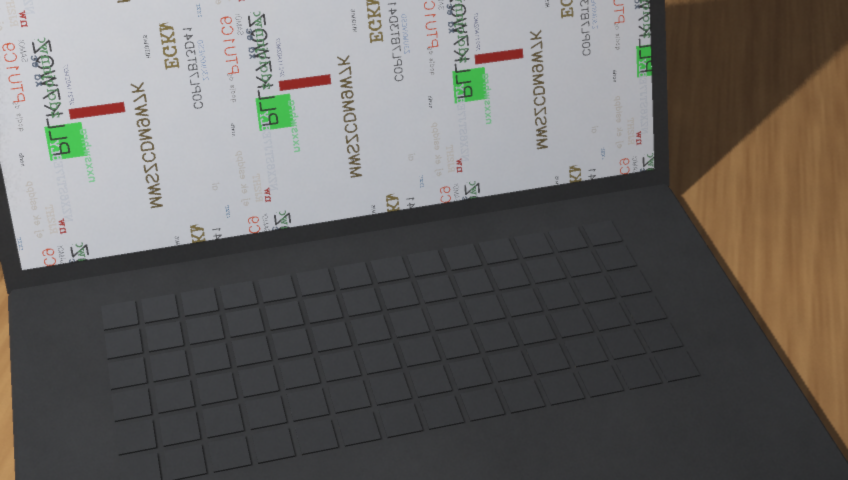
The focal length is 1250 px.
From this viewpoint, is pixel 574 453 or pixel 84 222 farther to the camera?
pixel 84 222

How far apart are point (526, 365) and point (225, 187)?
0.174m

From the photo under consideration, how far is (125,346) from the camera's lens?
58.0 centimetres

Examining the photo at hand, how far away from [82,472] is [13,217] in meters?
0.139

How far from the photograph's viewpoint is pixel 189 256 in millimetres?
625

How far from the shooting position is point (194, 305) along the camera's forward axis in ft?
1.973

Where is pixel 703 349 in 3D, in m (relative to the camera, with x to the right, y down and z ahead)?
(0.132, 0.052, 0.590)

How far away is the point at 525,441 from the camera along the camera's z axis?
54.6 cm

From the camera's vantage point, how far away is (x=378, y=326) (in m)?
0.594

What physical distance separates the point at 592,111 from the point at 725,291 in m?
0.118

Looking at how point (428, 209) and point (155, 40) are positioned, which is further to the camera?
point (428, 209)

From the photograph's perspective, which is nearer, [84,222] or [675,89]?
[84,222]

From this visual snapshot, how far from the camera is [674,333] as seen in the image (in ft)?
1.955

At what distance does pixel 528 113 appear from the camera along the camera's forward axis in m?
0.648

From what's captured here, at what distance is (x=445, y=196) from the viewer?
65.0cm

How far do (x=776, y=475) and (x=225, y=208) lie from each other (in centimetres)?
29.0

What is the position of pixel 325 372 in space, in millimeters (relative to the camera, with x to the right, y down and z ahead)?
(-45, 61, 572)
